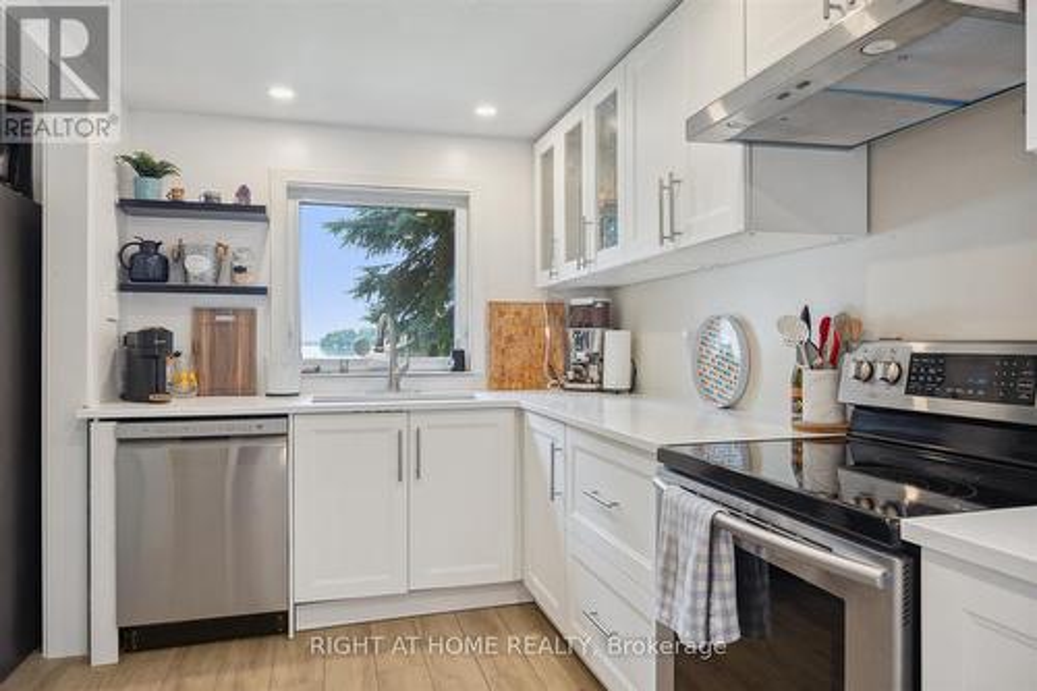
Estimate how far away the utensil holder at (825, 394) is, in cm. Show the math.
Endpoints: (823, 368), (823, 426)
Actual size ≈ 14.8 cm
Size in pixels = 426 − 368 = 58 px
Focal length ≈ 680 px
Depth = focal length × actual size / size in pixels = 680 × 14.8 / 58 = 173.5 cm
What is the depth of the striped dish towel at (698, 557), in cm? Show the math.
Endpoints: (685, 489), (696, 651)
Actual size ≈ 30.8 cm
Size in pixels = √((696 − 685)² + (651 − 489)²) = 162 px
Depth = focal length × actual size / size in pixels = 680 × 30.8 / 162 = 129.3 cm
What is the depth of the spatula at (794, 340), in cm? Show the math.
Endpoints: (781, 316), (809, 365)
Actual size ≈ 15.4 cm
Size in pixels = √((809 − 781)² + (365 − 316)²) = 56 px
Depth = focal length × actual size / size in pixels = 680 × 15.4 / 56 = 187.0 cm
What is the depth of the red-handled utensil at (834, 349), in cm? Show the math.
Endpoints: (839, 332), (831, 367)
Actual size ≈ 9.6 cm
Size in pixels = √((839 − 831)² + (367 − 332)²) = 36 px
Depth = focal length × actual size / size in pixels = 680 × 9.6 / 36 = 181.3 cm
